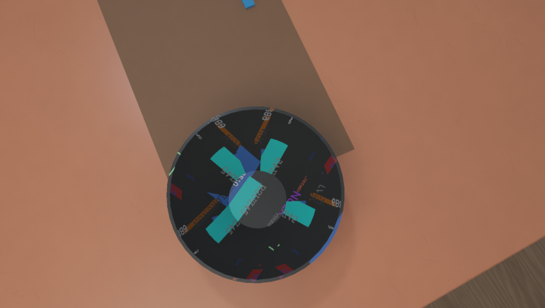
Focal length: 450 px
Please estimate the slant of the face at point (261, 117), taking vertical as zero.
33 deg.
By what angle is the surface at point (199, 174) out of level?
52 deg.
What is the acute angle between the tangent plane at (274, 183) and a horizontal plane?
0 deg.
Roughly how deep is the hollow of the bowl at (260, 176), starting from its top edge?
7 centimeters.
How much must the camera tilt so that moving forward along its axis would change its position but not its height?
77 deg.
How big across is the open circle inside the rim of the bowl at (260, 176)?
18 centimeters.
